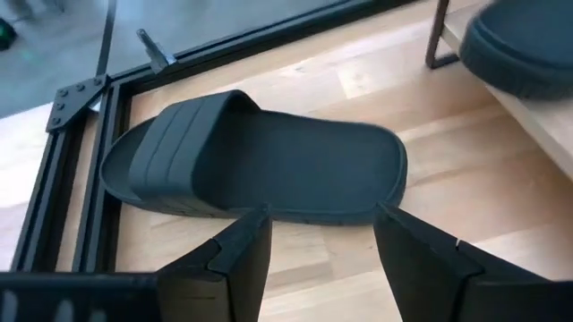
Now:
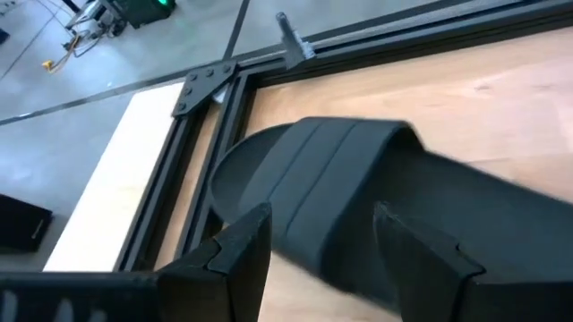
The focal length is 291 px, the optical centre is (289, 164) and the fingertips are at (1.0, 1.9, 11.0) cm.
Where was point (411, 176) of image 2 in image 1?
[252, 129]
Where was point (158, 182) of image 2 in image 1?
[44, 193]
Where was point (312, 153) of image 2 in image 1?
[178, 125]
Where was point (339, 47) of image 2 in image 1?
[196, 53]
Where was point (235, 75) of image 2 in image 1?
[108, 86]
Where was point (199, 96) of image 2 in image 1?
[73, 109]
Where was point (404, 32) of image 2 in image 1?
[245, 36]
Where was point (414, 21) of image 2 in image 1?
[253, 27]
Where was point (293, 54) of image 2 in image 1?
[157, 61]
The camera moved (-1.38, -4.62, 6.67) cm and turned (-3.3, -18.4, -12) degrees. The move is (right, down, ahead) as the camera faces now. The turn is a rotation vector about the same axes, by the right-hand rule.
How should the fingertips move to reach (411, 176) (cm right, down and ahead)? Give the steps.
Match in image 1: (252, 129)
Lens distortion: small
Without the rotation = (252, 129) rotated by (3.3, 18.4, 12) degrees = (356, 114)
Parallax in y = 114 − 176 = -62 px
Pixels from centre = 114 − 164 = -50 px
Depth = (focal length × move down − pixels from centre × move ahead) ÷ parallax = (291 × (-4.62) − (-50) × 6.67) ÷ (-62) = (-1344.42 − (-333.5)) ÷ (-62) = -1010.92 ÷ (-62) = 16.3 cm
Right of the camera = (x − centre x) × depth ÷ focal length = (411 − 289) × 16.3 ÷ 291 = 6.8 cm
Down from the camera = (y − centre y) × depth ÷ focal length = (176 − 164) × 16.3 ÷ 291 = 0.7 cm
Offset = (right, down, depth) − fingertips = (6.8, 0.7, 16.3) − (1.0, 1.9, 11.0) = (5.8, -1.2, 5.3) cm
Would closing now pinch that exact spot? no
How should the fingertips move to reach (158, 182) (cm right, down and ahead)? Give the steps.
Match in image 1: (44, 193)
Lens distortion: small
Without the rotation = (44, 193) rotated by (3.3, 18.4, 12) degrees = (174, 139)
Parallax in y = 139 − 182 = -43 px
Pixels from centre = 139 − 164 = -25 px
Depth = (focal length × move down − pixels from centre × move ahead) ÷ parallax = (291 × (-4.62) − (-25) × 6.67) ÷ (-43) = (-1344.42 − (-166.75)) ÷ (-43) = -1177.67 ÷ (-43) = 27.4 cm
Right of the camera = (x − centre x) × depth ÷ focal length = (158 − 289) × 27.4 ÷ 291 = -12.3 cm
Down from the camera = (y − centre y) × depth ÷ focal length = (182 − 164) × 27.4 ÷ 291 = 1.7 cm
Offset = (right, down, depth) − fingertips = (-12.3, 1.7, 27.4) − (1.0, 1.9, 11.0) = (-13.3, -0.2, 16.4) cm
Would closing now pinch that exact spot? no
